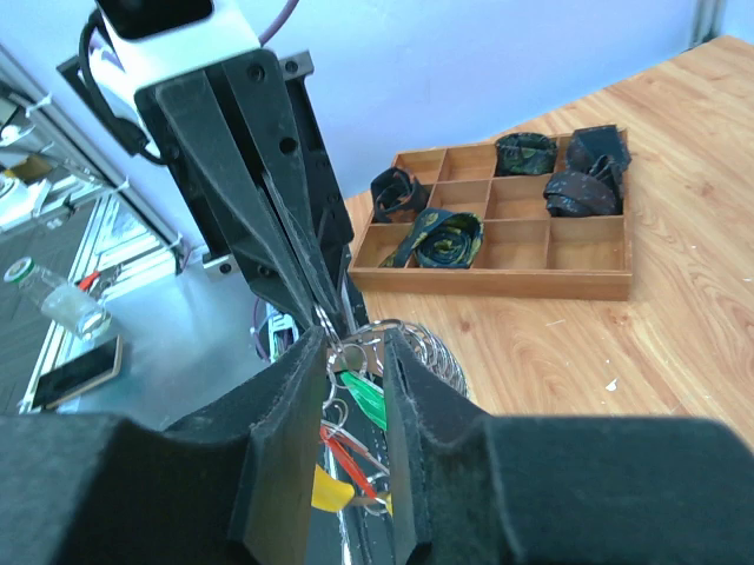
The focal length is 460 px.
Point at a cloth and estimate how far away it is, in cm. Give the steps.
Position in the image: (445, 238)
Edges: (431, 208), (431, 267)
Size in pixels = 267 − 208 = 59 px
Physical size ≈ 7.8 cm
Distance from the camera = focal length × physical size ÷ size in pixels = 460 × 7.8 ÷ 59 = 60.8 cm
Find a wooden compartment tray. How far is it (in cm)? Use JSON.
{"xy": [535, 256], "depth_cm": 59.3}
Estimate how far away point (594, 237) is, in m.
0.569
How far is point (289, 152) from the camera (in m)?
0.190
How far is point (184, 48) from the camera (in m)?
0.191
